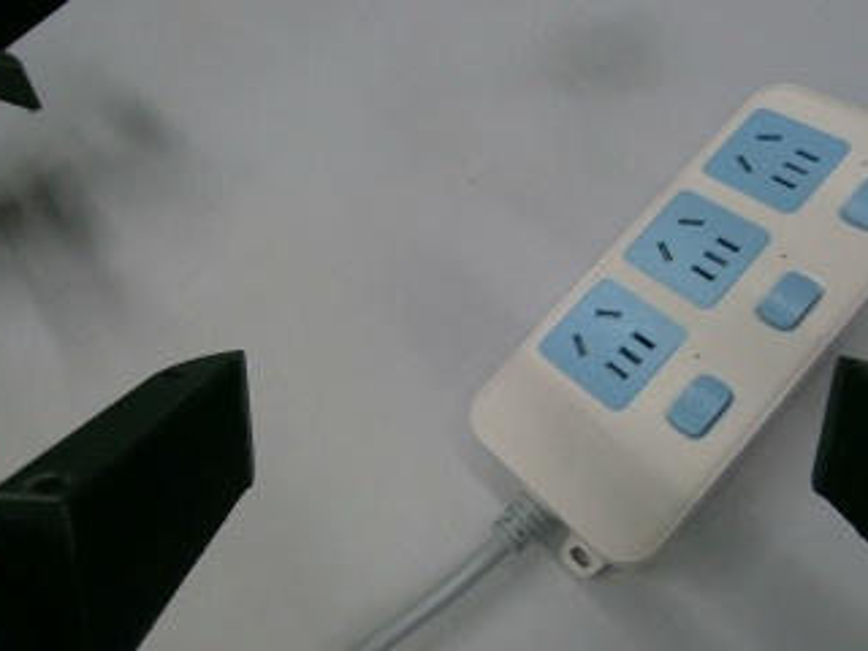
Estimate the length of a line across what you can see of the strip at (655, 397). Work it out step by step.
Physical size: about 6.9 cm
Opposite edges: (554, 311), (732, 463)
Size in pixels = sqrt((732 - 554)^2 + (463 - 311)^2) = 234 px
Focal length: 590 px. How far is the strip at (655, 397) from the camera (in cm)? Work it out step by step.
Depth = focal length * physical size / size in pixels = 590 * 6.9 / 234 = 17.4 cm
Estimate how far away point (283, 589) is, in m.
0.210
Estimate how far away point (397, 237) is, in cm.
26.3
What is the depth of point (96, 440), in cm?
6.6
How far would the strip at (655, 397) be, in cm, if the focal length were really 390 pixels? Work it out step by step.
Depth = focal length * physical size / size in pixels = 390 * 6.9 / 234 = 11.5 cm
